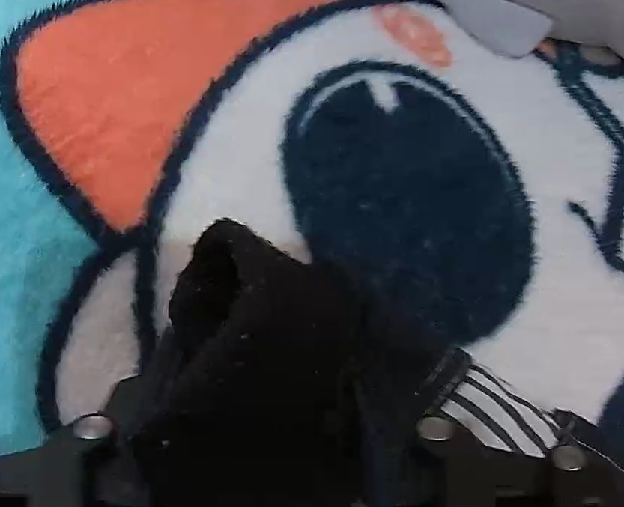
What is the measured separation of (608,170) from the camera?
0.168 meters

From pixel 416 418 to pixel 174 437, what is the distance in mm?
47

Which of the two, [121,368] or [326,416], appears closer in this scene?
[326,416]

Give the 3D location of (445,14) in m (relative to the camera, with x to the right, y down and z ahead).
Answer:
(0.061, -0.102, 0.176)

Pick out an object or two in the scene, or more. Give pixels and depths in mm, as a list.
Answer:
- pants [266,341]: 89 mm

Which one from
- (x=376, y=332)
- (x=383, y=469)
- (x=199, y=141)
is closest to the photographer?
(x=383, y=469)

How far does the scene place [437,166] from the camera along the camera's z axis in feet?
0.502

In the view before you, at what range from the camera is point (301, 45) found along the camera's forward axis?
157 mm

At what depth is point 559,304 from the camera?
0.148 metres

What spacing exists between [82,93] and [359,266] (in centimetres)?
10.8

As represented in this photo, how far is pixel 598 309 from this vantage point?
0.150 meters

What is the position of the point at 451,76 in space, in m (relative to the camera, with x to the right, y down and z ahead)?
(0.056, -0.068, 0.166)

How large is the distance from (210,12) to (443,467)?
0.537 ft

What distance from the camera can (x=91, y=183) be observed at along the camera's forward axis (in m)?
0.128

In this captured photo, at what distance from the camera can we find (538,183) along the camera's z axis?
0.159 m

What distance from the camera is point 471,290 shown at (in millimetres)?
143

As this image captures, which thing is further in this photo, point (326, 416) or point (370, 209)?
point (370, 209)

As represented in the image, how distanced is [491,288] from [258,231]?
7.8 cm
